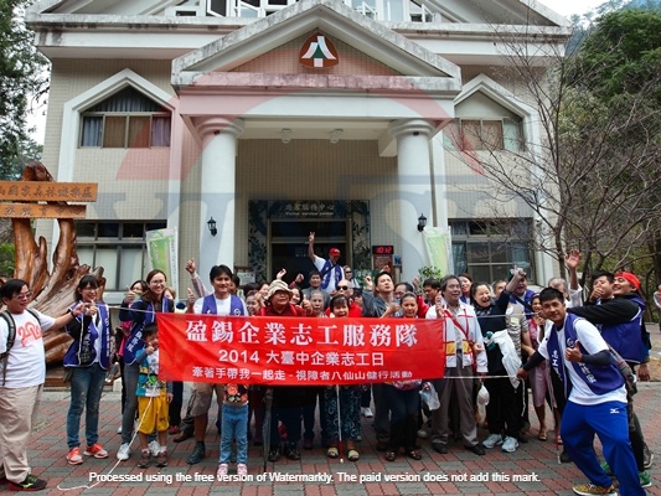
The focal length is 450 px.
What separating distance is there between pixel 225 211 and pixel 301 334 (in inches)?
209

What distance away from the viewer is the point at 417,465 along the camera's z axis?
418 cm

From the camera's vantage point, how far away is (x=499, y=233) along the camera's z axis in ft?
39.4

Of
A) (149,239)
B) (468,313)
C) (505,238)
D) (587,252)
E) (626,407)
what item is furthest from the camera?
(505,238)

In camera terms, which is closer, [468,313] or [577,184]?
[468,313]

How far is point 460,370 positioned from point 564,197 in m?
4.68

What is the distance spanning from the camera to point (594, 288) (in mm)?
4177

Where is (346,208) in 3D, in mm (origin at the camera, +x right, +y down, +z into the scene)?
(427, -1056, 12194)

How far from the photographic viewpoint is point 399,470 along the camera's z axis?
4051mm

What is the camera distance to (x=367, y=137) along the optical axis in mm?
11399

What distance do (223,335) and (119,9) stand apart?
12.8 metres

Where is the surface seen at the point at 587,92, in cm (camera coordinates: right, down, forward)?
(527, -320, 944)

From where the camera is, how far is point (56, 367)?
299 inches

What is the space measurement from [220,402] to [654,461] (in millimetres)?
4230

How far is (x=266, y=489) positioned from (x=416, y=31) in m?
12.4

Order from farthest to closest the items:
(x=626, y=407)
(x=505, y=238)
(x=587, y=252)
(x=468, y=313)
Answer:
(x=505, y=238) > (x=587, y=252) > (x=468, y=313) > (x=626, y=407)

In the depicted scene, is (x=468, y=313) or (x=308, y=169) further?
(x=308, y=169)

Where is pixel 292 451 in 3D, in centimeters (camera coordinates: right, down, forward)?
(-37, 195, 429)

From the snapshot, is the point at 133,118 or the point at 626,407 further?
the point at 133,118

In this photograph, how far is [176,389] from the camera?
5155mm

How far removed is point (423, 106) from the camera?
9732 mm

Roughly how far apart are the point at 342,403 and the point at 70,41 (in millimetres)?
12186

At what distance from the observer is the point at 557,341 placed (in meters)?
3.70
